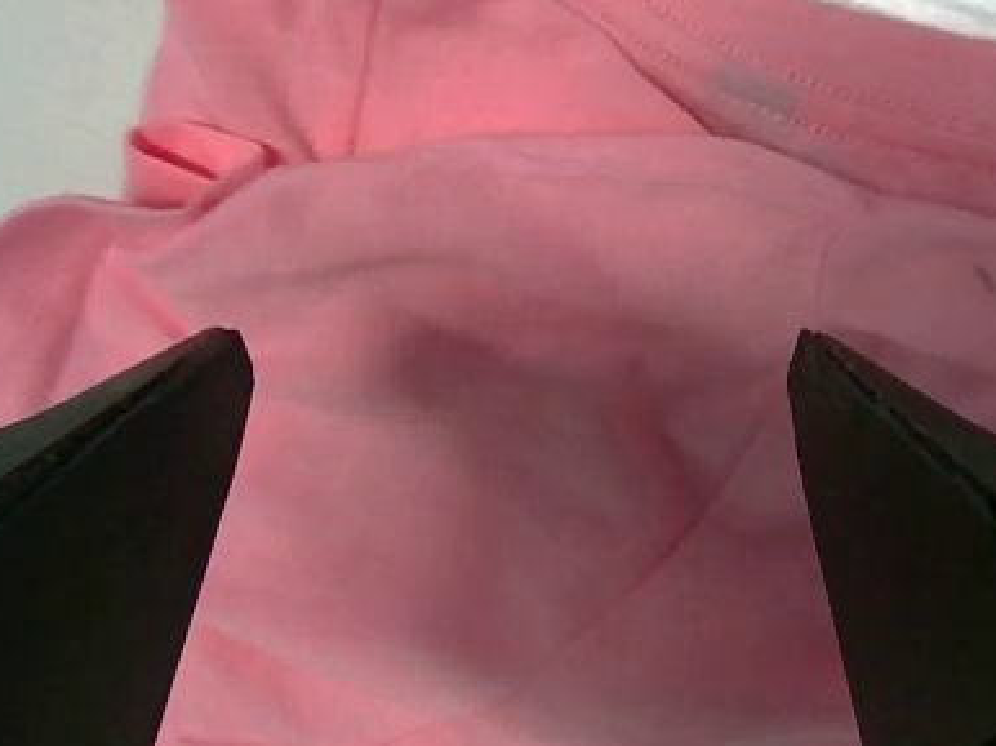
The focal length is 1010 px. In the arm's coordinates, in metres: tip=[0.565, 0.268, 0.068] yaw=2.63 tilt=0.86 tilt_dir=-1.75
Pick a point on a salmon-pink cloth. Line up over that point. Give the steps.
Salmon-pink cloth: pixel (517, 174)
Where the gripper would land: (602, 314)
Error right in the image ~ -0.016 m
Error up in the image ~ 0.025 m
Image right, in the arm's axes = (cos(yaw), sin(yaw)) = (cos(2.63), sin(2.63)) = (-0.872, 0.490)
Image up, in the arm's axes = (-sin(yaw), cos(yaw)) = (-0.490, -0.872)
Move = error right * image right + error up * image up = -0.016 * (-0.872, 0.490) + 0.025 * (-0.490, -0.872) = (0.002, -0.030) m
New position = tip + move = (0.565, 0.268) + (0.002, -0.030) = (0.567, 0.238) m
Length of the move = sqrt(0.002**2 + (-0.030)**2) = 0.030 m
Lined up to begin with (within 0.02 m)? 0.030 >= 0.02, so no
